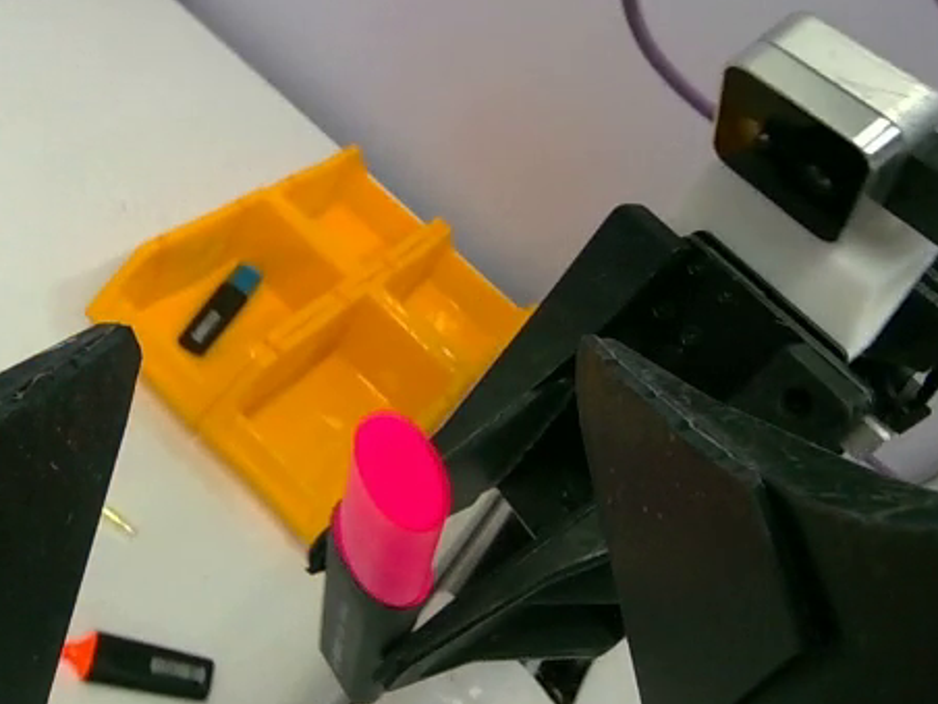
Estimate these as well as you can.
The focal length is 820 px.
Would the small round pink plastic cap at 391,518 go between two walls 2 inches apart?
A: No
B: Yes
B
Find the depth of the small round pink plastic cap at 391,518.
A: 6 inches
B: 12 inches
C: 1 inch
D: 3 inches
A
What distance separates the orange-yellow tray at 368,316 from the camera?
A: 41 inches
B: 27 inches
B
